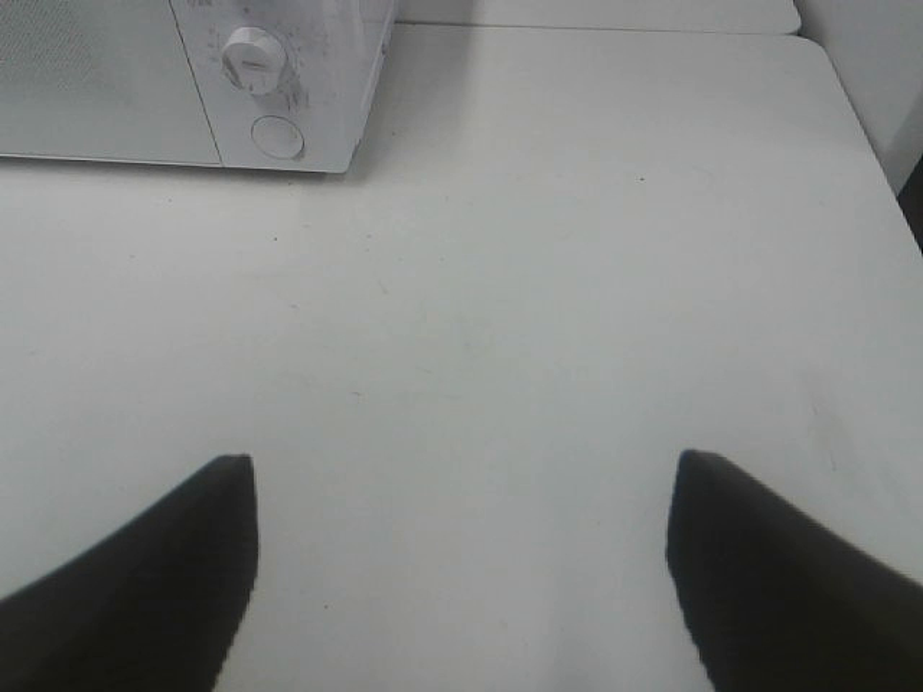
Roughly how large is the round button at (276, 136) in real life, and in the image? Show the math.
True size ≈ 3.5 cm
Edge pixels: (259, 119), (296, 156)
Apparent size = √((296 - 259)² + (156 - 119)²) = 52 px
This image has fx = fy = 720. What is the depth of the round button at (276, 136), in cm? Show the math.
Depth = focal length × true size / apparent size = 720 × 3.5 / 52 = 48.5 cm
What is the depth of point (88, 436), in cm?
40.8
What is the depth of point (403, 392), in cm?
42.4
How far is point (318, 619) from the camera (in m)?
0.343
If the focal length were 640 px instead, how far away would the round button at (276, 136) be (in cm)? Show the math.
Depth = focal length × true size / apparent size = 640 × 3.5 / 52 = 43.1 cm
